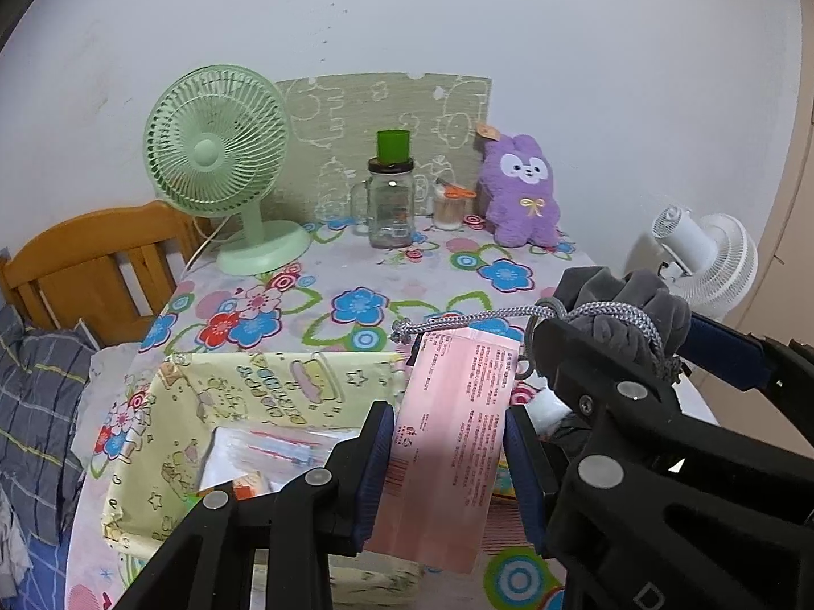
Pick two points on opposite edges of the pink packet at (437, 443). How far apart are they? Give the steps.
Physical size ~ 3.6 cm
Opposite edges: (395, 434), (498, 458)
Size in pixels = sqrt((498 - 395)**2 + (458 - 434)**2) = 106 px
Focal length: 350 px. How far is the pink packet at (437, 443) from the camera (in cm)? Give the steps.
Depth = focal length * physical size / size in pixels = 350 * 3.6 / 106 = 11.9 cm
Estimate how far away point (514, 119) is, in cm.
59.1
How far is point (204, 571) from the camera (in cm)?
4.1
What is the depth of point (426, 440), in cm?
11.5
